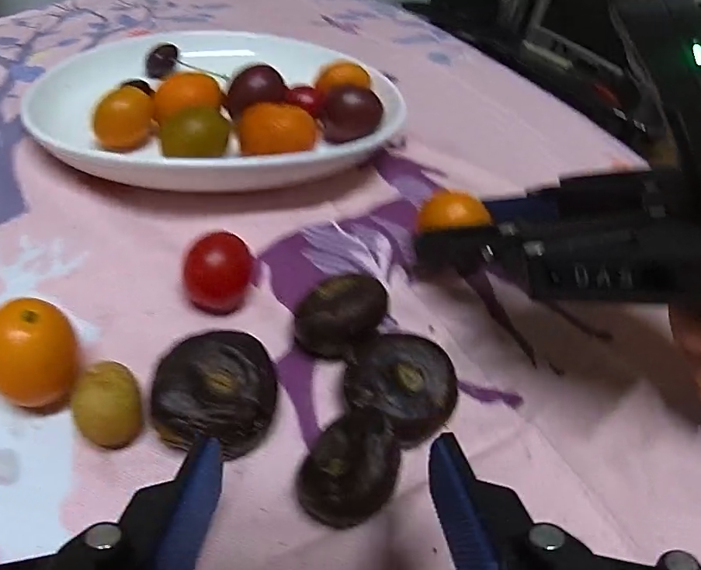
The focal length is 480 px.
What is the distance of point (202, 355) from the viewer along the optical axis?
0.489 feet

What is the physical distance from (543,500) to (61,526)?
0.166 m

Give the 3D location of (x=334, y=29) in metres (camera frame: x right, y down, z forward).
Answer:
(-0.016, -0.322, 0.541)

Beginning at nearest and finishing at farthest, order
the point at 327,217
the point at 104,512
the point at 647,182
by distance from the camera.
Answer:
the point at 104,512 < the point at 647,182 < the point at 327,217

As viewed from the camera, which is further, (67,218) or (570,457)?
(67,218)

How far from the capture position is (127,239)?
20.6 cm

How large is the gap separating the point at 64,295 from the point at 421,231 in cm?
16.0

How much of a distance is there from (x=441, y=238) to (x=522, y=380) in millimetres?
72

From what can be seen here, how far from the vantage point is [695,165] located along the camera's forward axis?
12.3cm

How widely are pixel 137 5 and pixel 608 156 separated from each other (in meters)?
0.566

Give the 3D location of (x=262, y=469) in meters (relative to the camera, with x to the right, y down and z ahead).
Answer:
(-0.029, 0.060, 0.147)

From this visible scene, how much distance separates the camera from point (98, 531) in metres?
0.069

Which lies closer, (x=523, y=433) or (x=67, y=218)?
(x=523, y=433)

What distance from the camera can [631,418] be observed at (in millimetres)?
192

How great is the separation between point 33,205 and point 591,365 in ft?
0.978

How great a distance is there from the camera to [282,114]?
24.3cm

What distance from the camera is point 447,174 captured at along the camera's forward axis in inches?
12.19

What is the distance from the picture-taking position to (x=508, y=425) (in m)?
0.178

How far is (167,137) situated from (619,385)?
0.257 meters

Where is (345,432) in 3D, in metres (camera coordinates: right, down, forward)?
(-0.001, 0.044, 0.138)

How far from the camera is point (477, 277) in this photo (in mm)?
243

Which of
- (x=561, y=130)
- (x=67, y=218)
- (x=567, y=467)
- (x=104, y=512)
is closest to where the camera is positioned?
(x=104, y=512)
